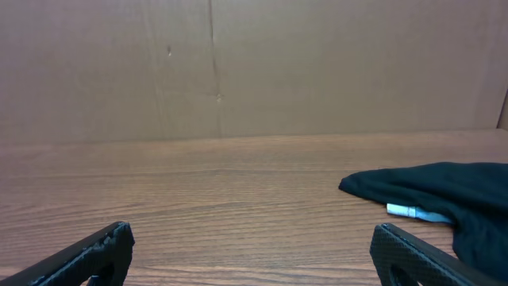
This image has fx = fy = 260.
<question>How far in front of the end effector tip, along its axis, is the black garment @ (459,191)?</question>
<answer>21.9 centimeters</answer>
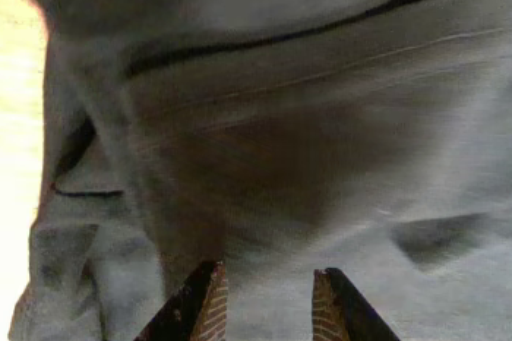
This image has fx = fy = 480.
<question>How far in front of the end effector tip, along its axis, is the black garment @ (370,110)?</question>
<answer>5.9 centimeters</answer>
